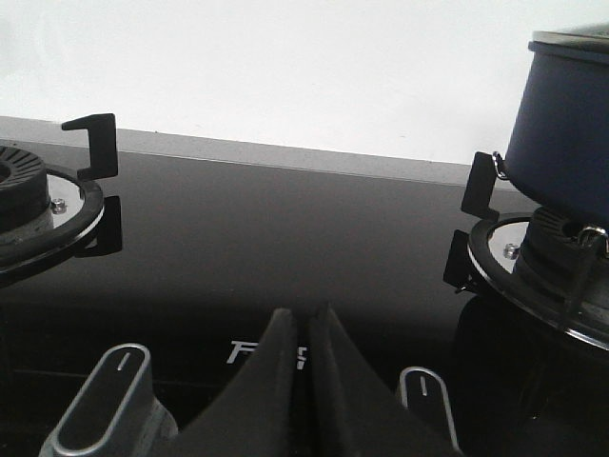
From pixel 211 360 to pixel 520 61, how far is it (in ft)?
1.538

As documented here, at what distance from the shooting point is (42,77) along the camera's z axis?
1.739 ft

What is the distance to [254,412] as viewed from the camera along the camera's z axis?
0.064 meters

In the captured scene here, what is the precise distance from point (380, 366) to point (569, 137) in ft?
0.508

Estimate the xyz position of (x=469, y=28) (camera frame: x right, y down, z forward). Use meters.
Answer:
(0.175, -0.194, 0.505)

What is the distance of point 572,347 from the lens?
0.255 m

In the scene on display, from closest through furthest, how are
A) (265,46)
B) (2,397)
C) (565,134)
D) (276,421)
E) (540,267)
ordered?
1. (276,421)
2. (2,397)
3. (565,134)
4. (540,267)
5. (265,46)

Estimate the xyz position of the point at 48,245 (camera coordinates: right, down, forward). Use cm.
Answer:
(-15.3, 2.1, 28.2)

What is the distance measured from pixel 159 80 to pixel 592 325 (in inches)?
18.45

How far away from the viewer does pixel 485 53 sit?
51.4cm

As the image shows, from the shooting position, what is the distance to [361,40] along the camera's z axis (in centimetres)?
51.1

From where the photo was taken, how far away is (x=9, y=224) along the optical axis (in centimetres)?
28.5

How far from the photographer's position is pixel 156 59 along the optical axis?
0.521 meters

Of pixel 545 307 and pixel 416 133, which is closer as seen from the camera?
pixel 545 307

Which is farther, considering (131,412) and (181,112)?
(181,112)

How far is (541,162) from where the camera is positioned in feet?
0.879

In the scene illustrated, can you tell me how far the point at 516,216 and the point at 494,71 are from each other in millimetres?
212

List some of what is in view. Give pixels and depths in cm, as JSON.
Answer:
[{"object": "pot", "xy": [566, 133], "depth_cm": 25.1}]
